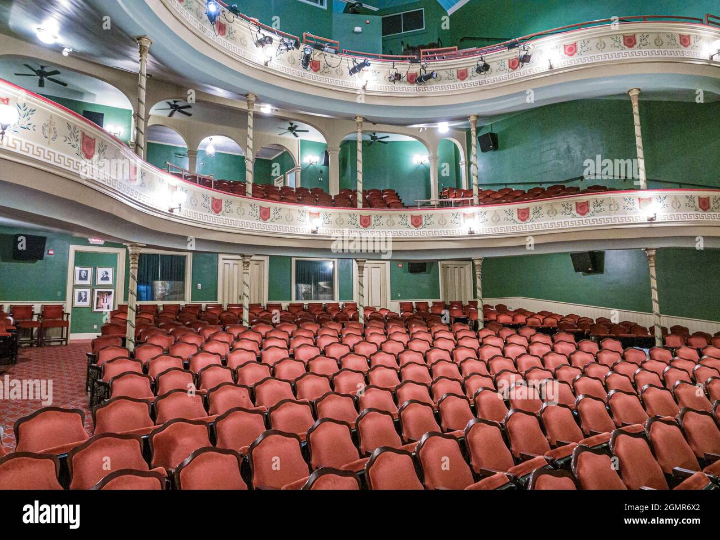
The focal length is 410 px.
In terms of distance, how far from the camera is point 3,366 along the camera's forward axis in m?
7.51

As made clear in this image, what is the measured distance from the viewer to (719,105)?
1045cm

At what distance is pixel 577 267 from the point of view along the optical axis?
43.7 ft

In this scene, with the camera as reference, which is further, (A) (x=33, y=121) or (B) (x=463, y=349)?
(B) (x=463, y=349)

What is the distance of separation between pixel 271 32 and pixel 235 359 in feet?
28.4

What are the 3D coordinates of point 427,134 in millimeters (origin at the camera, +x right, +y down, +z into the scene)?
(2322, -4689, 14023)

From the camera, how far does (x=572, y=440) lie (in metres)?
4.03

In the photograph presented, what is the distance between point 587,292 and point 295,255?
9.61 m

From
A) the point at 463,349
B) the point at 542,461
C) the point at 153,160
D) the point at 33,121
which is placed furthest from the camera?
the point at 153,160

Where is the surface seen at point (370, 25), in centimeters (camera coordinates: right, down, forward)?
(42, -962, 1600)

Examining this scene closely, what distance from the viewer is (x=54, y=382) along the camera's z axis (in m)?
6.51

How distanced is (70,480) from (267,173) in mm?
14939

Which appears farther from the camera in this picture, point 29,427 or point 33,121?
point 33,121

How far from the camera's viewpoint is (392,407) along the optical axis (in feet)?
14.8

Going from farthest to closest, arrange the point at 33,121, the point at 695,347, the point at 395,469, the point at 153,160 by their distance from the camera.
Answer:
the point at 153,160 → the point at 695,347 → the point at 33,121 → the point at 395,469

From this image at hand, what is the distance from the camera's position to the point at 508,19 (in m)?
15.1

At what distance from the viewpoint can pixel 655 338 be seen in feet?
31.9

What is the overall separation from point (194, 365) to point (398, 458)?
12.3ft

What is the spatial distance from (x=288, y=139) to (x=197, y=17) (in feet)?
21.5

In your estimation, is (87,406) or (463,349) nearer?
(87,406)

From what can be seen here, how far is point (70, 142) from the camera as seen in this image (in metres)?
4.35

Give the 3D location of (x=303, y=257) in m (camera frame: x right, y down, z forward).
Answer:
(-2.10, -0.45, 15.16)
